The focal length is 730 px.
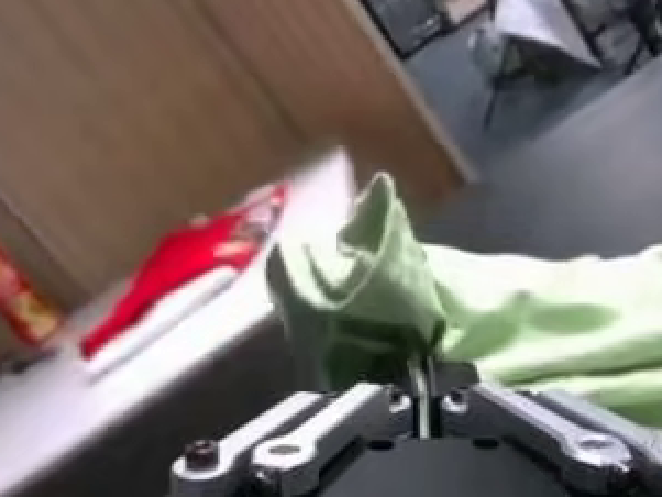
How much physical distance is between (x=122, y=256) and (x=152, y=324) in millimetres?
614

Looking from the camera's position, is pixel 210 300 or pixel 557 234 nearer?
pixel 557 234

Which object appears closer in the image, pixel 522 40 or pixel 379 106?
pixel 379 106

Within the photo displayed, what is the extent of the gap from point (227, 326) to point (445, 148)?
0.458m

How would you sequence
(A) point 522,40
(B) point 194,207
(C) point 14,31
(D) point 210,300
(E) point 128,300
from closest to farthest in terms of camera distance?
(D) point 210,300
(E) point 128,300
(C) point 14,31
(B) point 194,207
(A) point 522,40

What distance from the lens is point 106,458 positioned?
614 mm

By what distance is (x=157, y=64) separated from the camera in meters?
1.340

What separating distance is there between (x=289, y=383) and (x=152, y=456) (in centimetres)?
12.8

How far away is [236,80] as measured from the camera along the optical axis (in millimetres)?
1379

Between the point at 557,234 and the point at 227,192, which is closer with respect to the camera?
the point at 557,234

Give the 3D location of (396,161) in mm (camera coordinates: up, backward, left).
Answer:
(139, -1139, -106)

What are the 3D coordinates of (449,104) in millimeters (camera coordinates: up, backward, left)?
(837, -4116, -693)

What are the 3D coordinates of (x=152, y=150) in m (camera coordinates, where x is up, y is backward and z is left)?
(0.184, -1.368, 0.329)

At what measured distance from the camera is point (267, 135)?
1.411 m

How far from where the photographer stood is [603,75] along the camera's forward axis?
2.902 meters

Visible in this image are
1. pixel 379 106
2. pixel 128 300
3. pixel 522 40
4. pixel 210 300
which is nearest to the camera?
pixel 210 300

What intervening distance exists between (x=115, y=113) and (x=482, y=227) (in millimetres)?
999

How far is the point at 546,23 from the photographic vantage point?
3104 mm

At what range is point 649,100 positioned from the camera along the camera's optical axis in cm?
49.3

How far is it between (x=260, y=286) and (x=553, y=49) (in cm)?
288.3

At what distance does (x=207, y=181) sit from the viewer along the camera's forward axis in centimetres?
140.3

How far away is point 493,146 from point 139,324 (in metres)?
2.538

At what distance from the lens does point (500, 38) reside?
142.75 inches
